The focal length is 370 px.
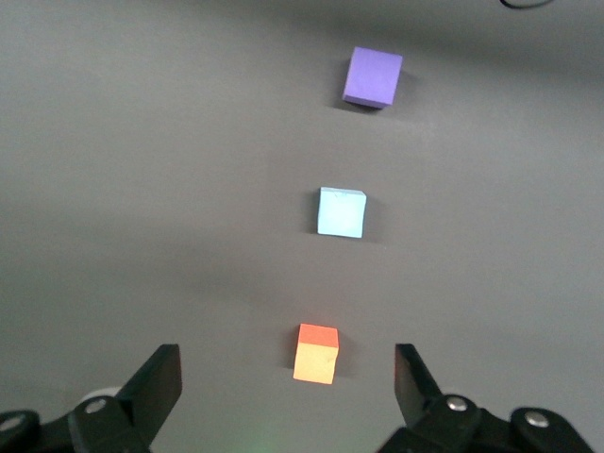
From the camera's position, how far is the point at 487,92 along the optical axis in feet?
1.69

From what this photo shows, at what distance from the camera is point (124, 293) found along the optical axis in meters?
0.60

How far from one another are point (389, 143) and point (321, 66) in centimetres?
14.8

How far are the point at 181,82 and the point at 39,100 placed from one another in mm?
221

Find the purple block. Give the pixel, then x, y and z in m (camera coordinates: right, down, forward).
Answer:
[372, 76], at (0.088, -0.196, 0.471)

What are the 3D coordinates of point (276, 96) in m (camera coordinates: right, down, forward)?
(-0.041, -0.191, 0.529)

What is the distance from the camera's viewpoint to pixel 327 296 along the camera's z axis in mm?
588

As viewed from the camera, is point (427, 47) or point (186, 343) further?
point (186, 343)

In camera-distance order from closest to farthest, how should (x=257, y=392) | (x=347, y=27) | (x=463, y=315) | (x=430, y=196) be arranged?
(x=347, y=27)
(x=430, y=196)
(x=463, y=315)
(x=257, y=392)

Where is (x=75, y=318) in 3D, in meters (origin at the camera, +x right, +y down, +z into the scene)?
(-0.387, 0.154, 0.613)

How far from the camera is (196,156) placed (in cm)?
55.1

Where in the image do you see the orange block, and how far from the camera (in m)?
(315, 353), 0.545 m

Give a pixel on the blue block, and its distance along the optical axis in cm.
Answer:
(342, 211), 50.1 cm

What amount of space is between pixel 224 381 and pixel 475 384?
1.397ft

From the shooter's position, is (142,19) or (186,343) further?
(186,343)

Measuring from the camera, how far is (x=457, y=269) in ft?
1.87

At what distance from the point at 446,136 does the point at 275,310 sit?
37.6 cm

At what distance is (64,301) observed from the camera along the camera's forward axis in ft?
1.99

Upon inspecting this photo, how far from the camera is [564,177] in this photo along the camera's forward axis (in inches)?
21.09

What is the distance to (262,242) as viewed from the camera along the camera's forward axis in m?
0.57
